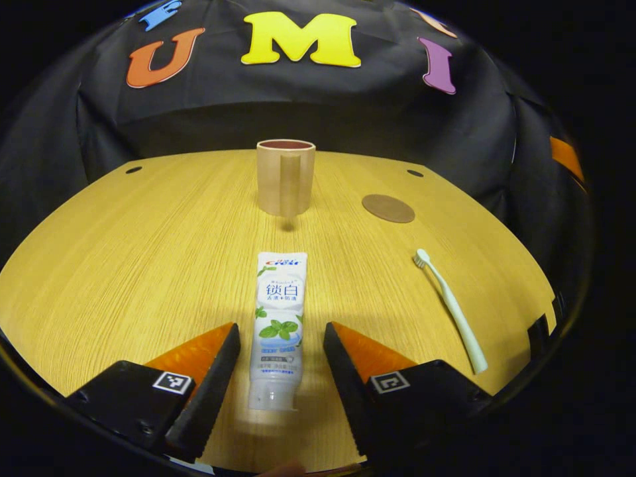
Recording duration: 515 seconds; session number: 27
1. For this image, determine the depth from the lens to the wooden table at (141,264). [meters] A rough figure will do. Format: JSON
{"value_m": 0.18}
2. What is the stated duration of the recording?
The stated duration of the recording is 515 seconds.
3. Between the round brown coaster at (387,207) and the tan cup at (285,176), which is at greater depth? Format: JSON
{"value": "round brown coaster"}
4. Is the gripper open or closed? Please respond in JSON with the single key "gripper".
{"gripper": "open"}
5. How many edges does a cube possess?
A cube possesses twelve edges.
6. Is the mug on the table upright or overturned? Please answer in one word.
Upright
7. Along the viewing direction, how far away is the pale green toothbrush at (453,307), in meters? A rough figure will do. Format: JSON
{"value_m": 0.18}
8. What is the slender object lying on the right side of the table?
A pale green toothbrush
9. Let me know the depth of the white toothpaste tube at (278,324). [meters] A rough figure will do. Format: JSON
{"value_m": 0.14}
